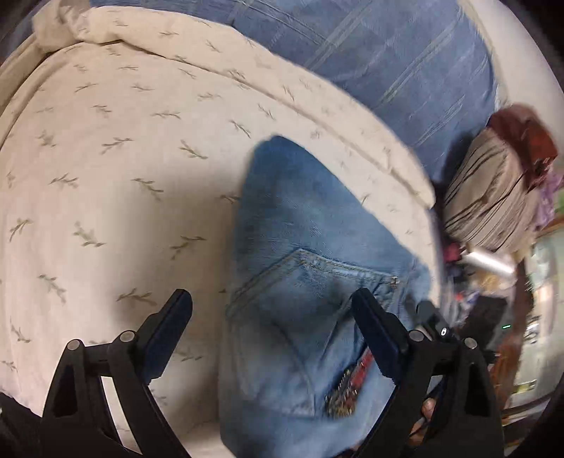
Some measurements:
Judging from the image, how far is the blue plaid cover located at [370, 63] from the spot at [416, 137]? Roughly 22.7 centimeters.
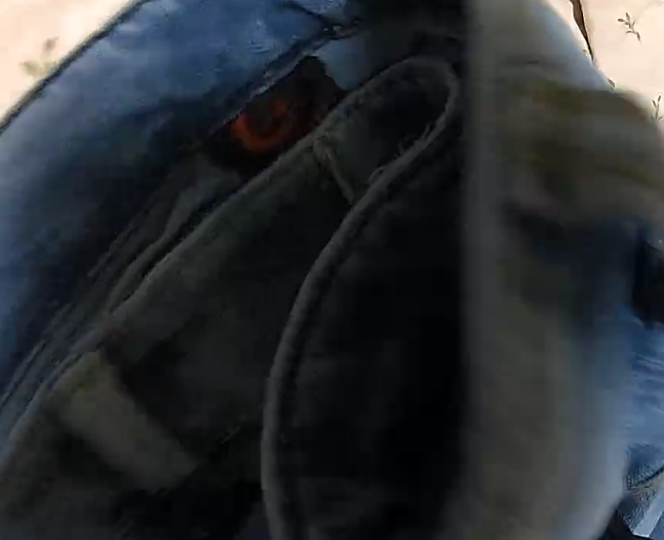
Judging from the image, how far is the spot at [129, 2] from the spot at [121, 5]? Roughly 0.2 centimeters.
